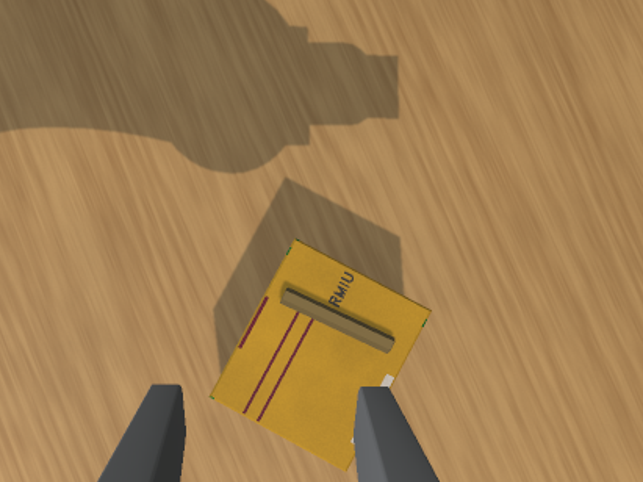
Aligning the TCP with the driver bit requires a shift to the right.
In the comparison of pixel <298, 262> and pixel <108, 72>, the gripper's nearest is pixel <298, 262>.
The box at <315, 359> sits 0.115 meters from the gripper's fingertips.
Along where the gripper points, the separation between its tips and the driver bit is 0.098 meters.
